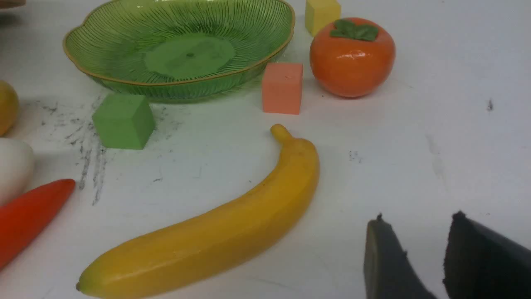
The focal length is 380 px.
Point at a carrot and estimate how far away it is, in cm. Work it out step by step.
Location: (28, 213)
Opposite edges: (12, 201), (42, 230)
Span in pixels = √((42 - 12)² + (230 - 201)²) = 42 px
Real span ≈ 2.7 cm
Depth = focal length · real span / span in pixels = 380 · 2.7 / 42 = 24.4 cm
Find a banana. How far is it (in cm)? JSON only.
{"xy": [185, 252], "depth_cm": 21.7}
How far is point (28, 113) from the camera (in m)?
0.376
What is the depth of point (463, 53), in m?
0.420
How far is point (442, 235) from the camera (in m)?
0.253
